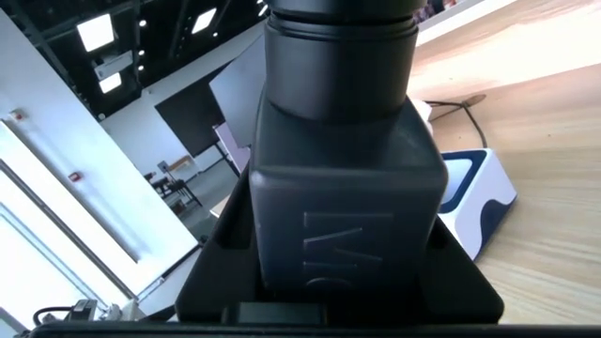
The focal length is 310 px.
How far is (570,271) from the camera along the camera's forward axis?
237 mm

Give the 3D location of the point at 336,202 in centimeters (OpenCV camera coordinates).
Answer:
(0.7, 0.6, 5.7)

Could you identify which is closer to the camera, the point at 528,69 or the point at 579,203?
the point at 579,203

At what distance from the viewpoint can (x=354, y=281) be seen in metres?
0.070

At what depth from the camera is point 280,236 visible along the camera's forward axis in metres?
0.063

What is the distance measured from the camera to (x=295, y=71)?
6.4cm

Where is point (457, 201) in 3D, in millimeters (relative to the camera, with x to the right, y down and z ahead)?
(154, 30, 294)

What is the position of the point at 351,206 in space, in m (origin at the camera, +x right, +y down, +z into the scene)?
(0.010, 0.007, 0.058)

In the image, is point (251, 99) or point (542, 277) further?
point (251, 99)

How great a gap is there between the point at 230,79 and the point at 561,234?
0.966m

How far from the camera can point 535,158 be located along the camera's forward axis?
36.8cm

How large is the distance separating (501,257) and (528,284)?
3.8 centimetres

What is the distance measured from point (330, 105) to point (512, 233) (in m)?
0.320

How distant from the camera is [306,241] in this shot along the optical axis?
64mm

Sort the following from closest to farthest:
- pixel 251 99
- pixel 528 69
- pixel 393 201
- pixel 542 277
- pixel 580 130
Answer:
pixel 393 201
pixel 542 277
pixel 580 130
pixel 528 69
pixel 251 99

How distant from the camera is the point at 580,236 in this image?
0.840 ft

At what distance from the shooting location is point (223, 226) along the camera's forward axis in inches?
3.33

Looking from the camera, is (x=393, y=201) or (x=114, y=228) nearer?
(x=393, y=201)

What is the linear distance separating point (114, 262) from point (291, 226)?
12.961 ft

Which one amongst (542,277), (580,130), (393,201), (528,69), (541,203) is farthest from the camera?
(528,69)

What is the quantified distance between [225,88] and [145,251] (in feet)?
10.353

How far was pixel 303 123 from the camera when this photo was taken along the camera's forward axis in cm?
6.7

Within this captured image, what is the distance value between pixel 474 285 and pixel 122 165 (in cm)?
384.7
